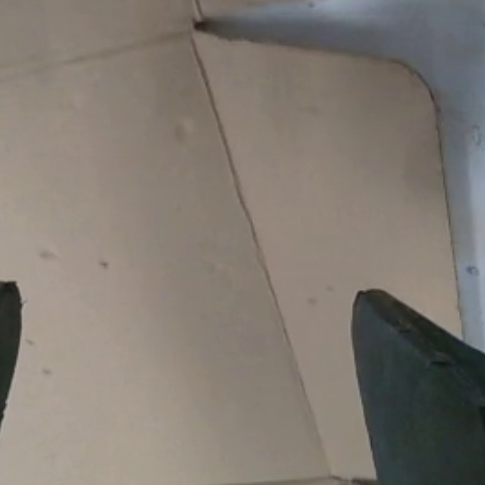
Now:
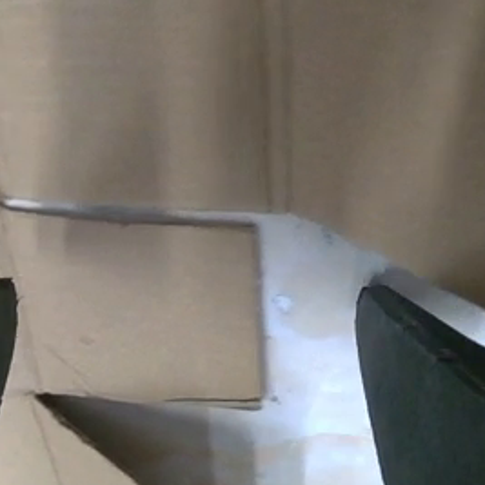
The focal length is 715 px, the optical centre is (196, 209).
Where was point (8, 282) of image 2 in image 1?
on the gripper
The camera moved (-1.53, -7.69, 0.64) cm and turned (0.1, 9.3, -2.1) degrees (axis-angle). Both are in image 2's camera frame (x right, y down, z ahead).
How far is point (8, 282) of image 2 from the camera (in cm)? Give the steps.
Match in image 1: it moves with the camera, so can't triangulate
Depth by eye ~ 15.0 cm
